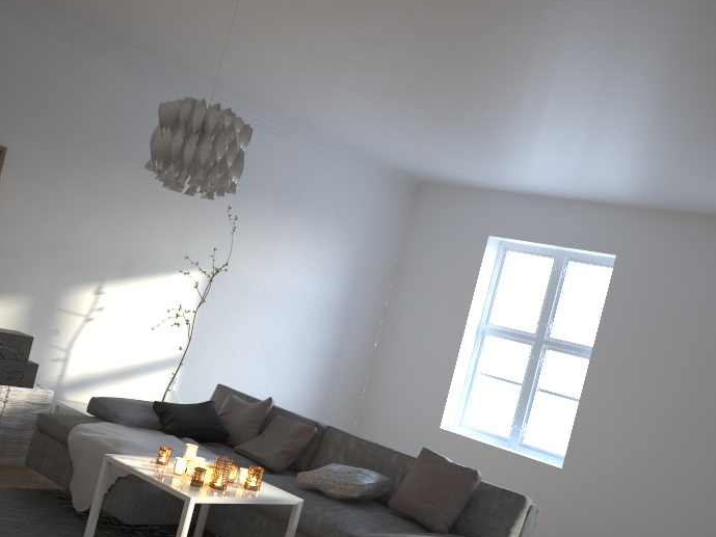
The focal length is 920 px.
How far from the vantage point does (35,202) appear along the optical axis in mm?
5870

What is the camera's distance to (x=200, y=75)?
6444 millimetres

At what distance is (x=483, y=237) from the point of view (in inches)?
315

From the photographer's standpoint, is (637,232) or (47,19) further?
(637,232)

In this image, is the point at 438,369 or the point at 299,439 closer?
the point at 299,439

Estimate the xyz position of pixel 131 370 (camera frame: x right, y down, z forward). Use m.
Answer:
(-1.62, 0.73, 6.58)

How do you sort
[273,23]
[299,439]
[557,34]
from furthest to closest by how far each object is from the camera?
[299,439], [273,23], [557,34]

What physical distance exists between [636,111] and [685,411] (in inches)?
109

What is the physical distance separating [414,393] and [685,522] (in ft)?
8.54

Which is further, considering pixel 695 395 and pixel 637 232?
pixel 637 232

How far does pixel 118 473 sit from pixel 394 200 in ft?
14.0

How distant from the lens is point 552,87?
4659 mm

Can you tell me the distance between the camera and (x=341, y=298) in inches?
318

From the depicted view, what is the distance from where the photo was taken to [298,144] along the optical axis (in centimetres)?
745

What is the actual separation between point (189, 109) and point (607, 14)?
1.62 m

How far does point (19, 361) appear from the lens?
5.66 m

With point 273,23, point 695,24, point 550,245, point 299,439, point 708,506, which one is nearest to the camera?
point 695,24

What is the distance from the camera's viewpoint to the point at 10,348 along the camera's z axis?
5661 millimetres

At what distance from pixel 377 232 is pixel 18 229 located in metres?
3.40

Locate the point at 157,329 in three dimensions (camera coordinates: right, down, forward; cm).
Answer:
(-146, 45, 670)

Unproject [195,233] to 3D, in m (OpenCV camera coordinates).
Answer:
(-1.19, -0.26, 6.83)

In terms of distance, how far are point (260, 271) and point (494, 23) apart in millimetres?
3786

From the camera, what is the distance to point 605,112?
4845mm
